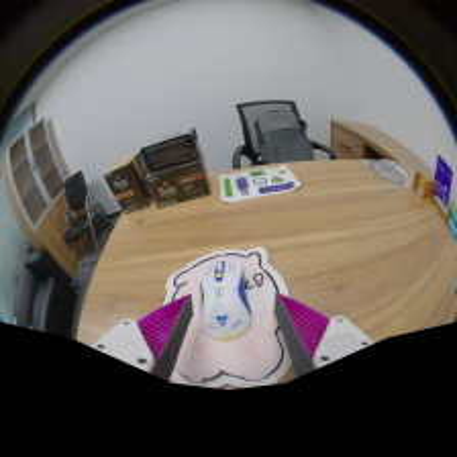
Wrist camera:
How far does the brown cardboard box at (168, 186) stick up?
92 millimeters.
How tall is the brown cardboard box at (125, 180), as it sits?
148 millimeters.
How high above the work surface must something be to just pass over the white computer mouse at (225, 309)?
44 millimeters.
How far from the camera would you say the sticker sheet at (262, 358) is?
169 millimeters.
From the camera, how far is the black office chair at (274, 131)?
940 millimeters.
